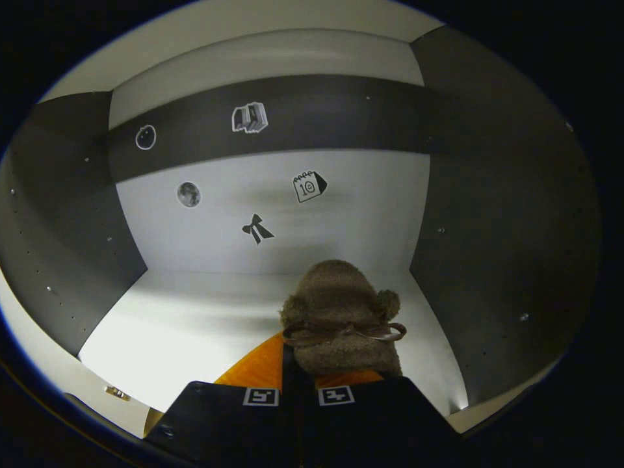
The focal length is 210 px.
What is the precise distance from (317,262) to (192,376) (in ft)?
0.84

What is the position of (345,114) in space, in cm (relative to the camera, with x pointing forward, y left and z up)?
(21.9, -4.5, 16.9)

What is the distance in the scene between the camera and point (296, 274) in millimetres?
333

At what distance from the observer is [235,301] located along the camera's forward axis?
27.5 centimetres

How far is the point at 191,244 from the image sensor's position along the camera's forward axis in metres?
0.30

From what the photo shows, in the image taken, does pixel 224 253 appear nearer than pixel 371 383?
No

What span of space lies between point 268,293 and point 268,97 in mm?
310

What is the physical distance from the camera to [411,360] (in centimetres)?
17.2

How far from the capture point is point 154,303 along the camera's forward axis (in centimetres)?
25.0

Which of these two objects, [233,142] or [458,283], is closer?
[458,283]

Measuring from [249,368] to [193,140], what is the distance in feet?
0.98

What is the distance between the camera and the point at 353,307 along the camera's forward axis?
0.13 m

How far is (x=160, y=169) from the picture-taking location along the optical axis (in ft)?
0.79

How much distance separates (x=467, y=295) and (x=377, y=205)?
17.8cm

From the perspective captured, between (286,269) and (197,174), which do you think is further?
(286,269)

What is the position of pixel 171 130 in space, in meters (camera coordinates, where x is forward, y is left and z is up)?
(0.214, 0.199, 0.173)

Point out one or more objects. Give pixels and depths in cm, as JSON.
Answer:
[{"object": "white shelf", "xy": [190, 331], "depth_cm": 21.2}]

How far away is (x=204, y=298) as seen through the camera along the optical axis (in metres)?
0.28
